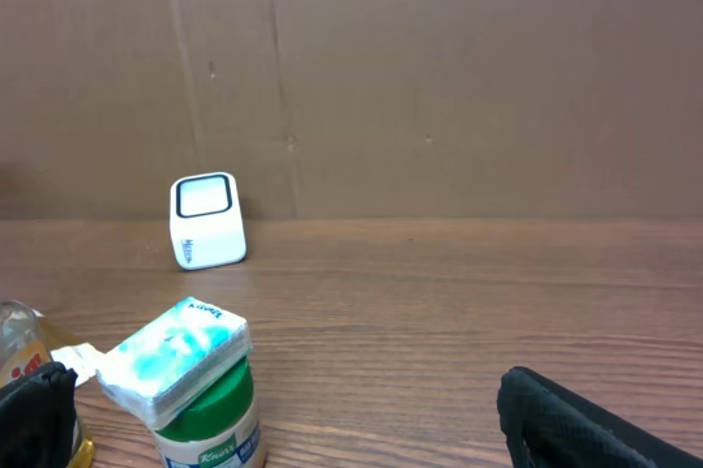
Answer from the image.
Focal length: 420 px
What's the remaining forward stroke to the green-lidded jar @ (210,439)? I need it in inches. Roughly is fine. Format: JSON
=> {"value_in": 4}
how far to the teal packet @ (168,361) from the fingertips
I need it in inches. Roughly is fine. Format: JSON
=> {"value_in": 6}
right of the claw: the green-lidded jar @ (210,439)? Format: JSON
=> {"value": false}
